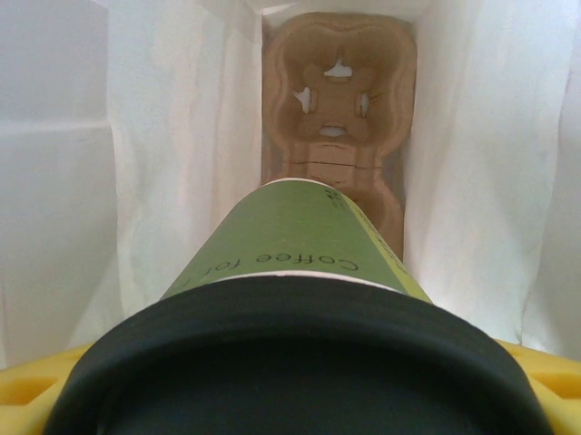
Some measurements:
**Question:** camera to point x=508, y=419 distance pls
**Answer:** 6.1 centimeters

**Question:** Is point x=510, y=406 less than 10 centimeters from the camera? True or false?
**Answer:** true

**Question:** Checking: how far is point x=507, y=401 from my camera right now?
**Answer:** 6.1 centimeters

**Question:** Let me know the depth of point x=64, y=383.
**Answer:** 6.8 centimeters

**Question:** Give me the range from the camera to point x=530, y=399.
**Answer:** 5.9 centimeters

